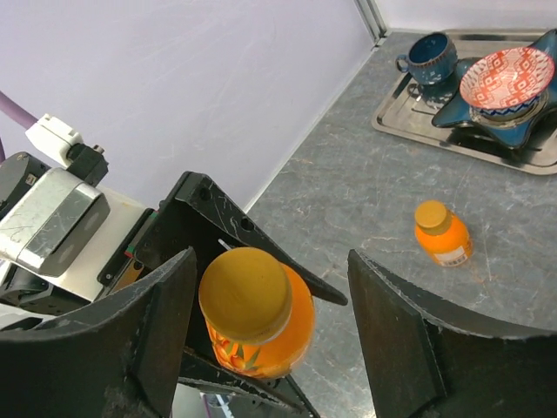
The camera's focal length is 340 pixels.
The distance from the camera to the blue cup seen at <428, 52> is 65.0 cm.
The scene depth at the cap seen at <245, 295> is 14.5 cm.
A straight line from the cap seen at <245, 295> to the blue cup seen at <428, 52> would be 68.1 cm long.
Between the point at <431, 375> and the point at <231, 192>, the one closer to the camera is the point at <431, 375>.
